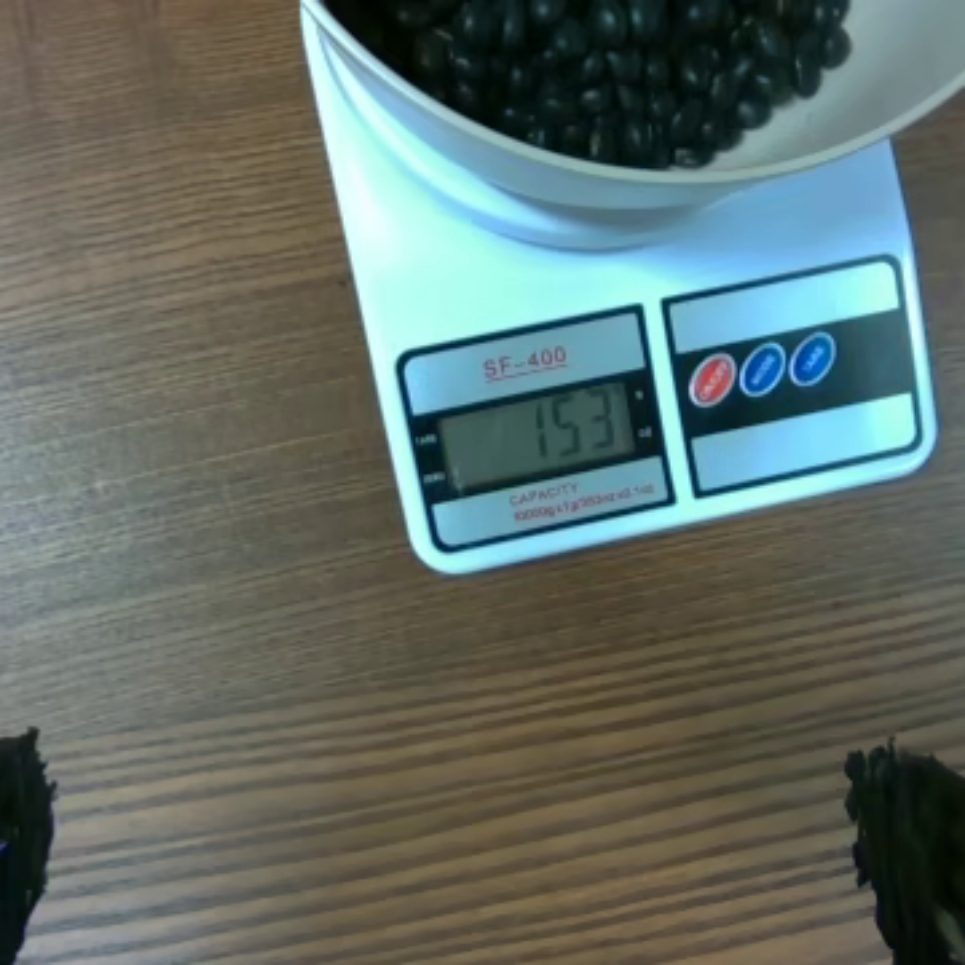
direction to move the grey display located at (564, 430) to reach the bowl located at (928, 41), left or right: right
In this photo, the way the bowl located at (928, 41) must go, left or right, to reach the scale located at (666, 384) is left.
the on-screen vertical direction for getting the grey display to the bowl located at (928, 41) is up
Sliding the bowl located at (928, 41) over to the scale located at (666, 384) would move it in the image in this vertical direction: down.
